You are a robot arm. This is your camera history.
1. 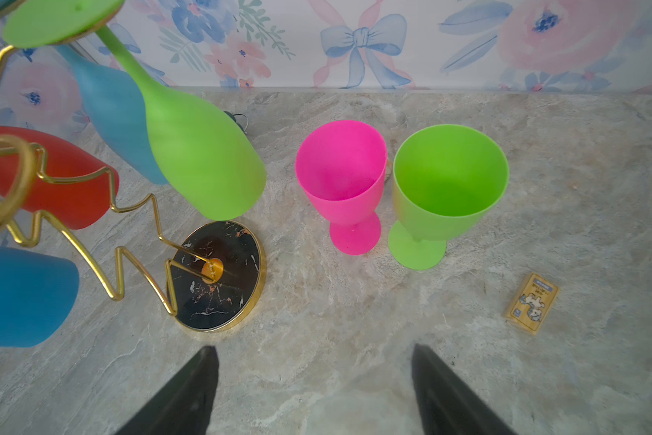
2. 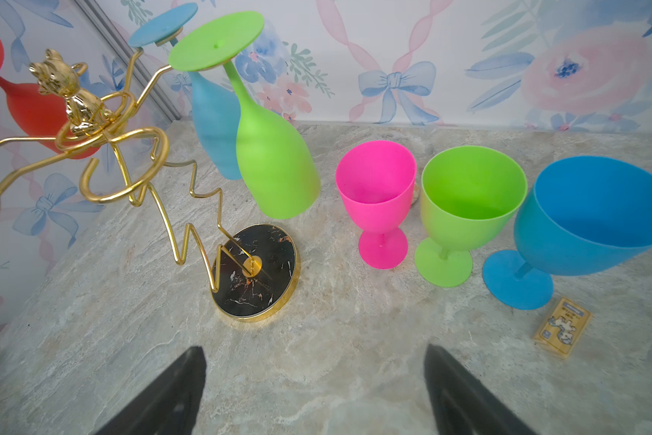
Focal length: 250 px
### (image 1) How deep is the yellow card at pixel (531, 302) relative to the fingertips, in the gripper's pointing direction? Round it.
~15cm

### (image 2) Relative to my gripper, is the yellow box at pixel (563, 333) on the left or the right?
right

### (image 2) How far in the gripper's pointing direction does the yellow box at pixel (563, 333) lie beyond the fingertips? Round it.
~13cm

